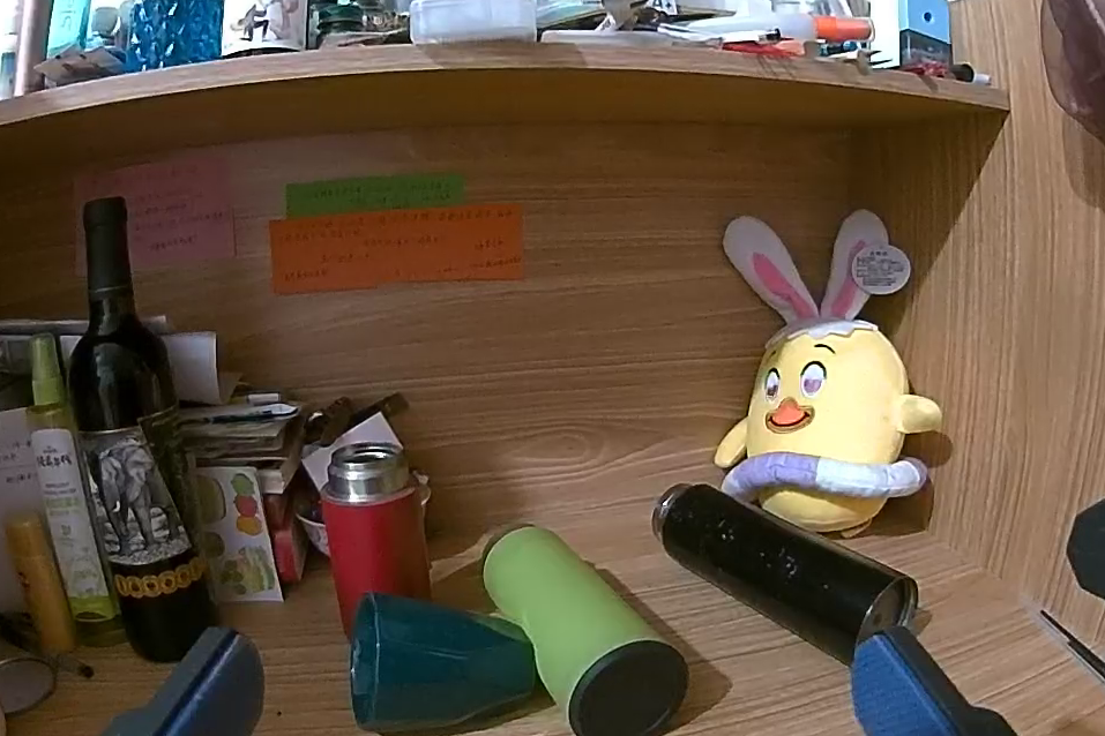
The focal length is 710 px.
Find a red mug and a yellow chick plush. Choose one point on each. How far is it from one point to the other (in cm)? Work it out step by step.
Red mug: at (370, 501), depth ≈ 39.7 cm
Yellow chick plush: at (824, 428), depth ≈ 52.4 cm
Gap across the image ≈ 31.7 cm
Depth gap = 52.4 − 39.7 = 12.7 cm
Straight-line distance = √(gap across the image² + depth gap²) = √(31.7² + 12.7²) = 34.1 cm
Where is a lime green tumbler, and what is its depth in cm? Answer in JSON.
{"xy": [619, 683], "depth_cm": 32.9}
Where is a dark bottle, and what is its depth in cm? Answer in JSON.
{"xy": [126, 407], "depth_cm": 35.9}
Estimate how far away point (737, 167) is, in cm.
59.5
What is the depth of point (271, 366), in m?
0.557
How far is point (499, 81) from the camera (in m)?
0.369
